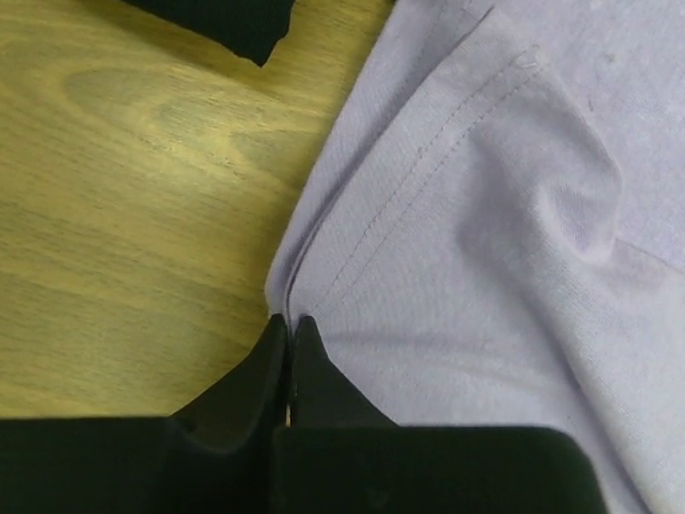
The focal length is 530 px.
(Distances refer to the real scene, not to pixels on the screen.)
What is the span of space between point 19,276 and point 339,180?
0.10 m

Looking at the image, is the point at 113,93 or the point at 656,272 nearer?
the point at 113,93

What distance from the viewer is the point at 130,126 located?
5.81 inches

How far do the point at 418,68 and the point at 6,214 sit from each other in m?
0.13

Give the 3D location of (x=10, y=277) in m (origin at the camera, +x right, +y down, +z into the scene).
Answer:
(-0.097, 0.006, 0.147)

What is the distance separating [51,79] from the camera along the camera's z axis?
14.3 centimetres

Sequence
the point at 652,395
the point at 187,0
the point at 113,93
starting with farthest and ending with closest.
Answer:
the point at 652,395
the point at 113,93
the point at 187,0

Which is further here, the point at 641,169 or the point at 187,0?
the point at 641,169

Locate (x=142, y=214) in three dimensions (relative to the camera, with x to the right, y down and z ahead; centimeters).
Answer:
(-5.9, -1.2, 15.1)

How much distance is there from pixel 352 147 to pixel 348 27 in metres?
0.04

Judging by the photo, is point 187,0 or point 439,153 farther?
point 439,153

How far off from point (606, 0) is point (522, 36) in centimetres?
3.0

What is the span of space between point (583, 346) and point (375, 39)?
0.11 m

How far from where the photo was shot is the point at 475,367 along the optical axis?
165 mm

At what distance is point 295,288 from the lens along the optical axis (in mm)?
156

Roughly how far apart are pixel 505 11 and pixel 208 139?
9.6 centimetres

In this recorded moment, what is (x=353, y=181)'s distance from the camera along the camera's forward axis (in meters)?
0.16

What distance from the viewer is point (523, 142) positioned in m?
0.16

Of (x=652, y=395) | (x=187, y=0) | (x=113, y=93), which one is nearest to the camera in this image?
(x=187, y=0)

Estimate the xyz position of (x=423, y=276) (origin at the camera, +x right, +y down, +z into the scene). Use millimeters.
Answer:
(24, 6, 161)

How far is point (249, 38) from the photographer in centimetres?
11.7

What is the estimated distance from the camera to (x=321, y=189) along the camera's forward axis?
156mm

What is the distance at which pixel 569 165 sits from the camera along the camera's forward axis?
0.522ft
